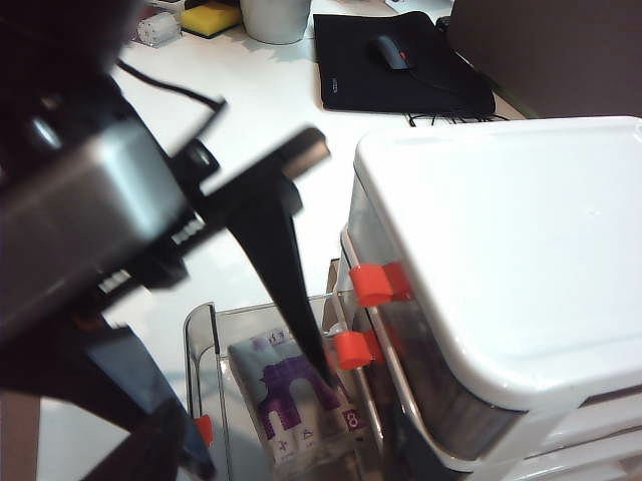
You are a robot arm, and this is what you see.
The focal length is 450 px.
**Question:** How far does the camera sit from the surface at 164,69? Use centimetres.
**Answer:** 77.1 centimetres

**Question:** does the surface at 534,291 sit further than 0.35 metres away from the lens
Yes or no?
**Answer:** No

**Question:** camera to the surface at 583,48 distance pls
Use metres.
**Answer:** 0.629 metres

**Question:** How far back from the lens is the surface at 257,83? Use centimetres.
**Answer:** 76.5 centimetres

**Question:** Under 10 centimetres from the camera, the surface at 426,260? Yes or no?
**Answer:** No

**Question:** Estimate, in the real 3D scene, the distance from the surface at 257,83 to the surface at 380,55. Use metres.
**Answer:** 0.227 metres

